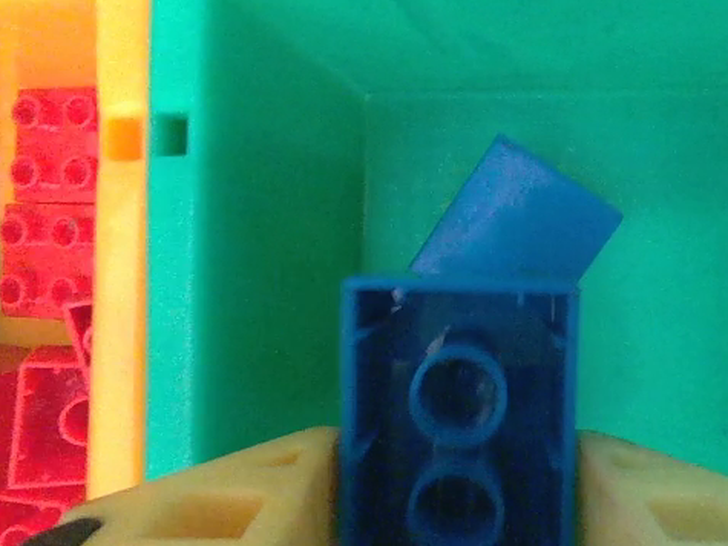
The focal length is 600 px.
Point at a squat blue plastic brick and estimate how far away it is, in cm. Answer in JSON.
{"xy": [457, 457], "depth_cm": 8.9}
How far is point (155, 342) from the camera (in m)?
0.093
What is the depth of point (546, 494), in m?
0.093
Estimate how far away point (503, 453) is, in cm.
9.6
